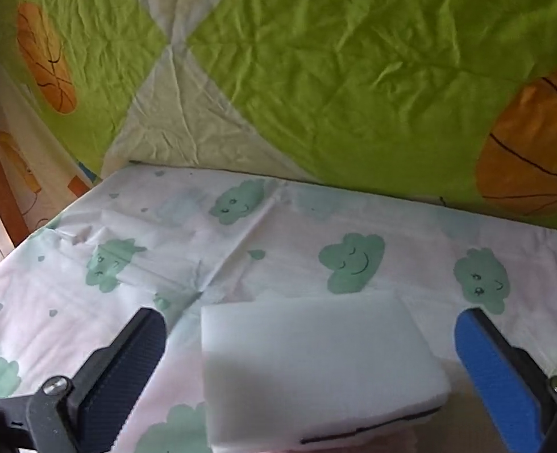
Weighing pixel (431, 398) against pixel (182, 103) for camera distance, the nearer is pixel (431, 398).
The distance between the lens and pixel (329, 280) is 22.9cm.
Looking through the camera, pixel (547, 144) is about 18.7cm away.
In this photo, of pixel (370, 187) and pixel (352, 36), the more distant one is pixel (370, 187).
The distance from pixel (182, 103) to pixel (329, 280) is 20.0cm.
